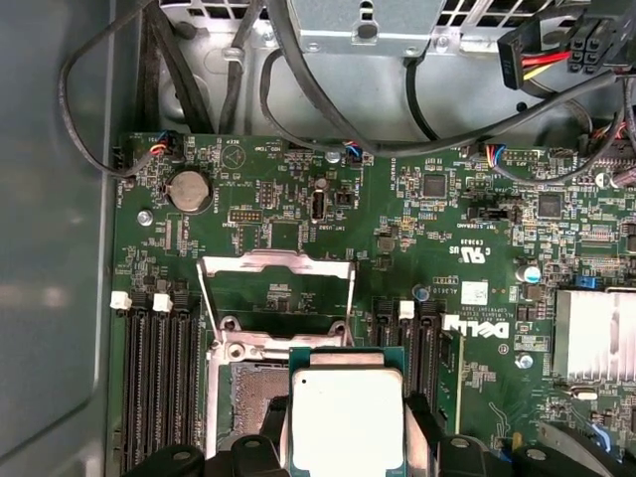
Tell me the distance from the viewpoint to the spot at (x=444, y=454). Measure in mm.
approximately 99mm
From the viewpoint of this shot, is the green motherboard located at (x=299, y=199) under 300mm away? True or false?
true
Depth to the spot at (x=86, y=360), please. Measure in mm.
approximately 187mm
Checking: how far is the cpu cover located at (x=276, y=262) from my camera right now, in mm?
approximately 197mm
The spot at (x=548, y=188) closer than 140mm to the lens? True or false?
false
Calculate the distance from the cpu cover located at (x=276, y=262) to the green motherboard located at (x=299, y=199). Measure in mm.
approximately 34mm
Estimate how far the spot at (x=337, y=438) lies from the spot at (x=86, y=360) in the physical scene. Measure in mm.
approximately 126mm
